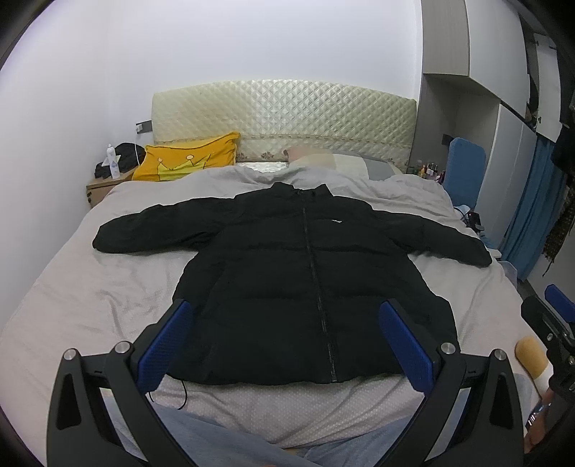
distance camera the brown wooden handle Can't see any brown wooden handle.
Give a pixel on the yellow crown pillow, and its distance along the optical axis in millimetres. (187,161), 1042 mm
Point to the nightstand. (104,185)
